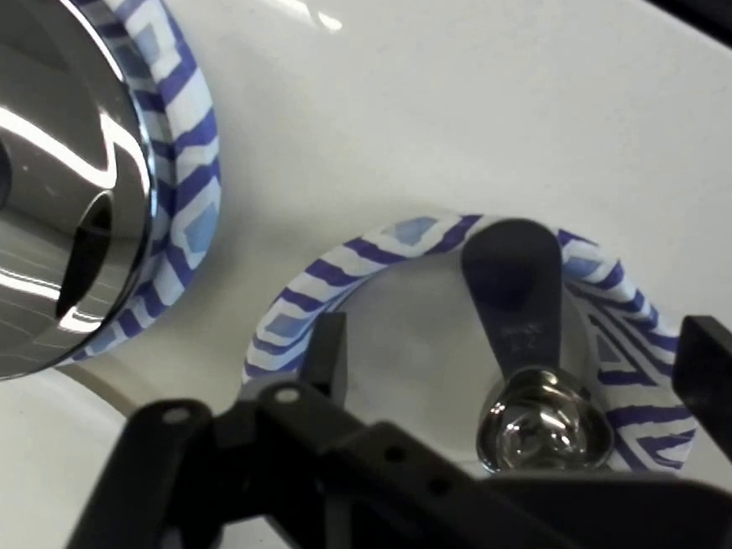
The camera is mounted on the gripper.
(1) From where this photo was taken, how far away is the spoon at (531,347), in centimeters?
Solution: The depth is 19.1 cm.
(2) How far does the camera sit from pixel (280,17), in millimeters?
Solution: 183 mm.
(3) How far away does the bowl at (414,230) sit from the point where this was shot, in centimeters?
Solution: Roughly 17.3 cm.
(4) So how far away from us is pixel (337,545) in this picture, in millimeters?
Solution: I'd say 99 mm.
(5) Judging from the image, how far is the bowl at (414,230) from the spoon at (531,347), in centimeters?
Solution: Somewhere around 5.5 cm.
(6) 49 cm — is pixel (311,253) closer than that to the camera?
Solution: Yes
